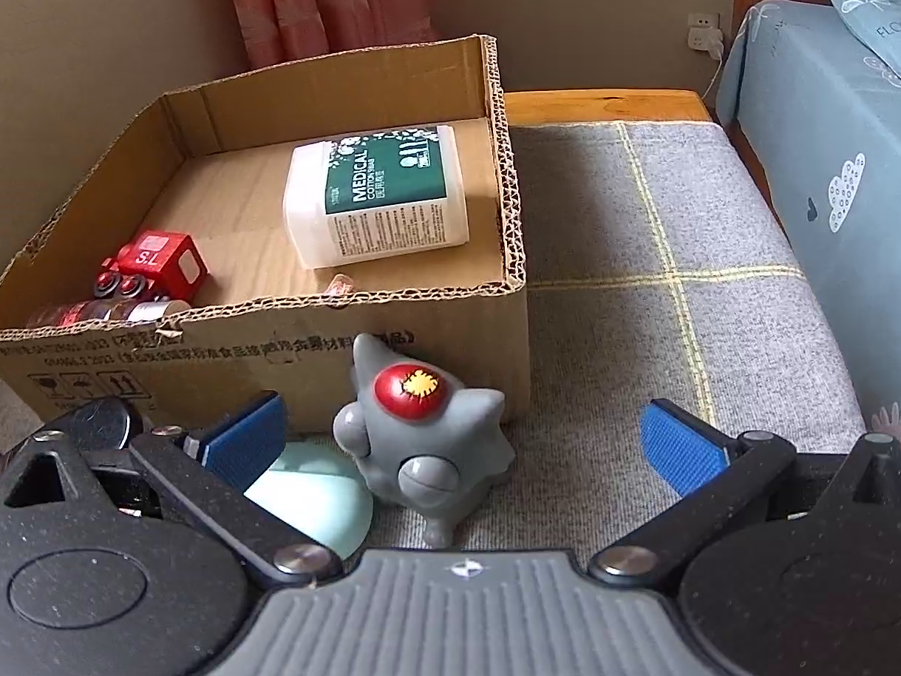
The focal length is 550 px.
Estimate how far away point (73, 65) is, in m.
0.42
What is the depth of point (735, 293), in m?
0.26
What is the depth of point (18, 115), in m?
0.35
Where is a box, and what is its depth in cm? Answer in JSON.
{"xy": [199, 163], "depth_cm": 38.6}
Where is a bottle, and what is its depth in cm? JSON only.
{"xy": [375, 194], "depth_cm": 24.2}
